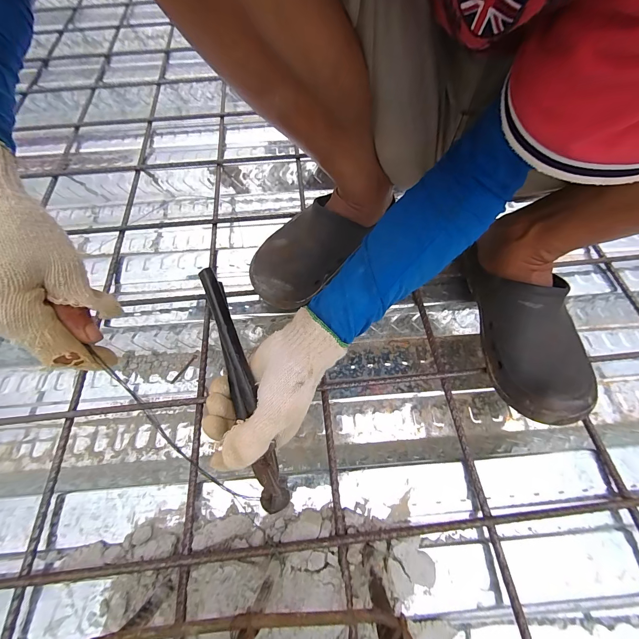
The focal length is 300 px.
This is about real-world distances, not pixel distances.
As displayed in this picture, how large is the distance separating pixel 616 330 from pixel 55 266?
2.287 feet

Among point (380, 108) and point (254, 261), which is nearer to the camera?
point (380, 108)

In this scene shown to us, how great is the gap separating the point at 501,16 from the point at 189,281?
0.432m

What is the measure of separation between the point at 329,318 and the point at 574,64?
225 millimetres

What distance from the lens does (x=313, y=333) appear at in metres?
0.287

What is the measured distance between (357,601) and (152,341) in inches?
15.52

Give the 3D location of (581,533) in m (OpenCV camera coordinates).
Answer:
(0.270, 0.220, 0.309)

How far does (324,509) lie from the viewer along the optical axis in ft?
1.037

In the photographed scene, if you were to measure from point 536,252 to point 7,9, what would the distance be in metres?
0.519

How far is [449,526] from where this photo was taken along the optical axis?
0.291 meters

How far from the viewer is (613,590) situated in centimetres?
28.7

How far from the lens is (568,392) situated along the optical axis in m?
0.308

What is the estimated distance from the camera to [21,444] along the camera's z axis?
15.98 inches

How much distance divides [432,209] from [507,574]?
0.346m

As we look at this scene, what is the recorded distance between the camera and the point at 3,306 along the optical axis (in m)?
0.192

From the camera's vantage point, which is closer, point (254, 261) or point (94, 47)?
point (254, 261)

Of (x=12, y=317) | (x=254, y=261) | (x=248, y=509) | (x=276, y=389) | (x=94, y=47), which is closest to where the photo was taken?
(x=12, y=317)

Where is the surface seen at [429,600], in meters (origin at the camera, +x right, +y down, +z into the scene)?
(0.104, 0.266, 0.285)

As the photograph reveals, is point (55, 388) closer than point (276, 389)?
No

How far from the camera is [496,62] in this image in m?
0.260

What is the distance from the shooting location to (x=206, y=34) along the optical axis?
0.595 ft

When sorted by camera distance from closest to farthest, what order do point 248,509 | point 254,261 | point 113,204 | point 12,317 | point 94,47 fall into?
point 12,317, point 248,509, point 254,261, point 113,204, point 94,47

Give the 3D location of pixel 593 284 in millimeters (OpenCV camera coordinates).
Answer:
(410, -53, 451)
